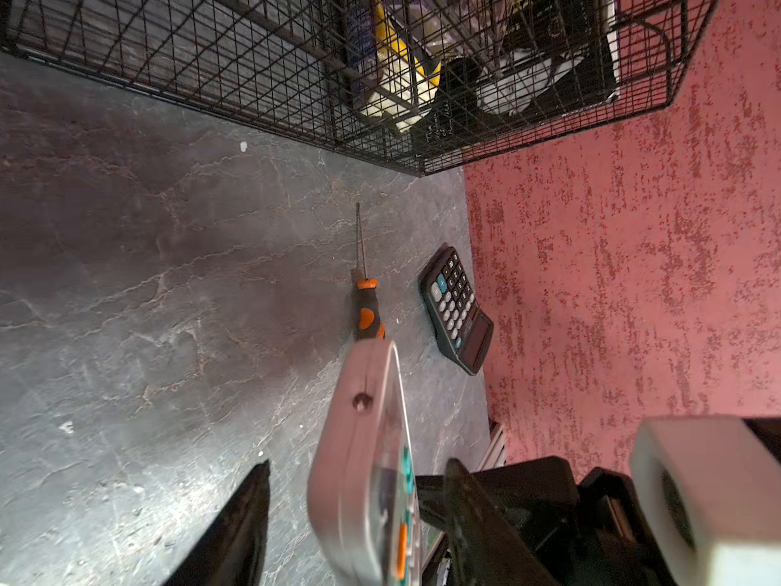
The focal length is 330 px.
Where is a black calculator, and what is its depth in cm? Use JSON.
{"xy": [463, 326], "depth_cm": 47.4}
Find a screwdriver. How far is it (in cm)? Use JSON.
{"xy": [369, 316], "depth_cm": 31.2}
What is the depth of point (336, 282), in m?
0.302
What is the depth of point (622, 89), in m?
0.307
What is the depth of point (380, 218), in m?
0.366
